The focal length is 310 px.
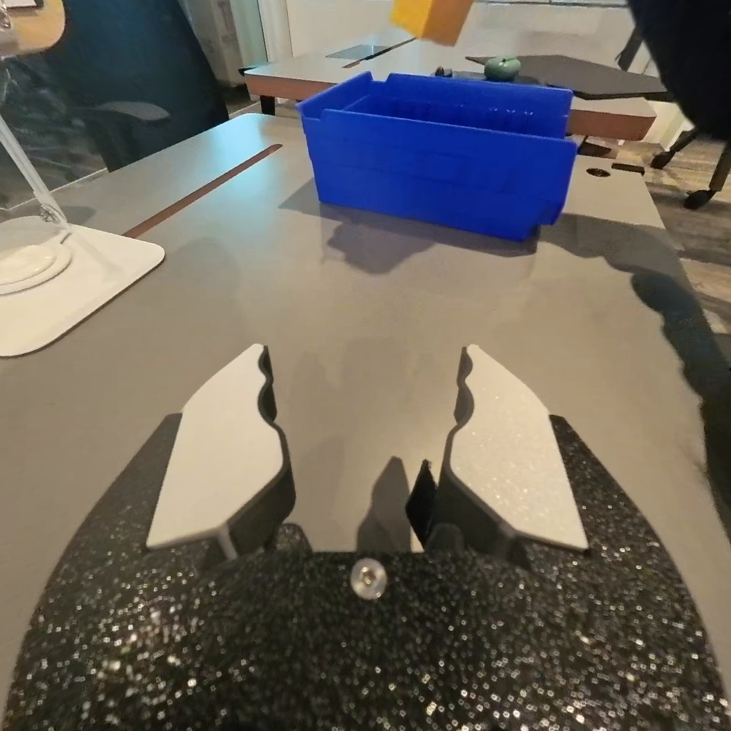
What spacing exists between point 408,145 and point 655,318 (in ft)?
0.948

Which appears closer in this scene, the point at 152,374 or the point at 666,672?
the point at 666,672

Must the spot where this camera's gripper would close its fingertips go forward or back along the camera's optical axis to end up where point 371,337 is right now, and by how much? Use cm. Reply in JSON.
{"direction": "forward", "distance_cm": 11.6}

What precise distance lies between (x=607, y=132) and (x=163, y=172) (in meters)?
0.712

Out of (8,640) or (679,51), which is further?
(679,51)

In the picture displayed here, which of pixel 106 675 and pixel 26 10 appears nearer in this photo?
pixel 106 675

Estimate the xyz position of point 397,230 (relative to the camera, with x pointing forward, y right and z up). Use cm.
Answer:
(37.1, 3.9, 16.3)

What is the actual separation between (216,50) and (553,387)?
14.461 feet

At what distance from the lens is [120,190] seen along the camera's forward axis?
425 mm

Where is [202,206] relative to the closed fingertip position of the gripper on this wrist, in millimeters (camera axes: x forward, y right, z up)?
(255, -213, 197)

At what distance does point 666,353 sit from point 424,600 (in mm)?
320

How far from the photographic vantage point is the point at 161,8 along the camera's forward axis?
871 mm

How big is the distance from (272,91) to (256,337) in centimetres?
66.3

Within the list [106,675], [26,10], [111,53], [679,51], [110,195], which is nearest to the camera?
[106,675]

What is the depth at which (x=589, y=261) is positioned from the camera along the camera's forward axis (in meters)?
0.335

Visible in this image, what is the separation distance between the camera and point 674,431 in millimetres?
209

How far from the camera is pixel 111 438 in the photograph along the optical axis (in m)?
0.199

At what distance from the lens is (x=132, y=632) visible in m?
0.046

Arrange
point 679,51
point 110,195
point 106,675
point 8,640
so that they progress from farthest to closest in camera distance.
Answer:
1. point 110,195
2. point 679,51
3. point 8,640
4. point 106,675

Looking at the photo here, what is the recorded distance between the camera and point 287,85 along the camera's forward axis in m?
0.611

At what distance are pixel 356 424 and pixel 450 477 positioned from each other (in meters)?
0.141

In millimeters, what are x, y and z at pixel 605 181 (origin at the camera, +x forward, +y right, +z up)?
(469, 366, 282)

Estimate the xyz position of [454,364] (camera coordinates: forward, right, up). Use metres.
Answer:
(0.243, 0.071, 0.000)

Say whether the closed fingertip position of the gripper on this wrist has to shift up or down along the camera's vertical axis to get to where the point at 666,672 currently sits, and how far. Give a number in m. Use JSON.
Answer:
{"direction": "down", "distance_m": 0.053}

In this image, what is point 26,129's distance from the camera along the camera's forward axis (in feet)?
7.046

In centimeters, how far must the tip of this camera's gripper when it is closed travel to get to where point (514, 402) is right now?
7.1

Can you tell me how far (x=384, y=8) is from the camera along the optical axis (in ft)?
9.305
